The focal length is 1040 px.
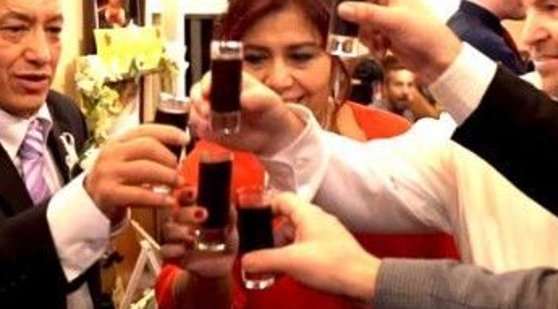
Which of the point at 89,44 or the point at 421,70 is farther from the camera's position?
the point at 89,44

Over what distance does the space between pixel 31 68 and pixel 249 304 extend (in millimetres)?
737

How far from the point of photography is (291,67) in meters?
2.10

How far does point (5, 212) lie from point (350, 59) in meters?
0.73

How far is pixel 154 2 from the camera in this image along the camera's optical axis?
183 inches

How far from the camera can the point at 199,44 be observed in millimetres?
5703

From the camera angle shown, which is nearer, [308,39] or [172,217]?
[172,217]

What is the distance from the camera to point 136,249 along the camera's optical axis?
4.01 m

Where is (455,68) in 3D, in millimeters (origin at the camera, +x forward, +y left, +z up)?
(1540, -262, 127)

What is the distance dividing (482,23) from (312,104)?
221 cm

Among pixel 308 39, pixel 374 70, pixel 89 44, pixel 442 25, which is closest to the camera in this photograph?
pixel 442 25

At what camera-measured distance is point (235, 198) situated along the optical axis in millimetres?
1778

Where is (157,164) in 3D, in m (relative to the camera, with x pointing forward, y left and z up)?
(1.69, 0.20, -0.02)

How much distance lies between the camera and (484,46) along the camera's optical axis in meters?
4.05

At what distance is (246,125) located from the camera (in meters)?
1.77

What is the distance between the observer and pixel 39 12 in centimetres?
225

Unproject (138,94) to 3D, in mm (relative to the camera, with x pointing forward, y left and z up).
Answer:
(4287, 581, 247)

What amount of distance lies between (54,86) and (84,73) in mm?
167

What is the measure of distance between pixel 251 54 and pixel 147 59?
6.94 feet

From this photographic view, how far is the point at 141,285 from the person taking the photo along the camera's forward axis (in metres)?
3.59

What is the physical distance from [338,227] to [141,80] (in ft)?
9.49

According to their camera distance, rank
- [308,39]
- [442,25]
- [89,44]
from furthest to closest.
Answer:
[89,44] → [308,39] → [442,25]
